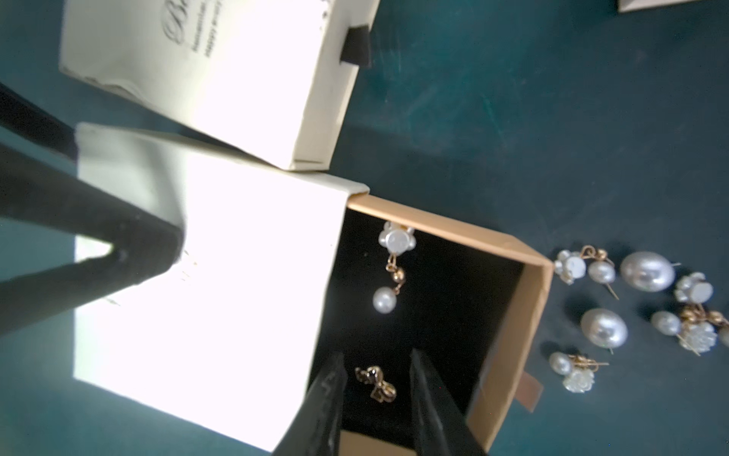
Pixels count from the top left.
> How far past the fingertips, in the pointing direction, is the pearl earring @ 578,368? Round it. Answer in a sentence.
The along-axis distance from the fingertips to the pearl earring @ 578,368 works out to 0.01 m.
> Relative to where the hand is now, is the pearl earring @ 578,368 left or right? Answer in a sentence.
Relative to my fingers, the pearl earring @ 578,368 is on my right.
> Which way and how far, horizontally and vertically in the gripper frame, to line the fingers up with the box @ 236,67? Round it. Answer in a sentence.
It's 0.04 m to the left and 0.09 m up in the gripper's frame.
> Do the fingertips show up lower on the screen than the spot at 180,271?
Yes.
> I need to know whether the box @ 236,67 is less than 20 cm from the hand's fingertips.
yes
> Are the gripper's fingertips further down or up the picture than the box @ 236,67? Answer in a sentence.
The gripper's fingertips are further down in the picture.
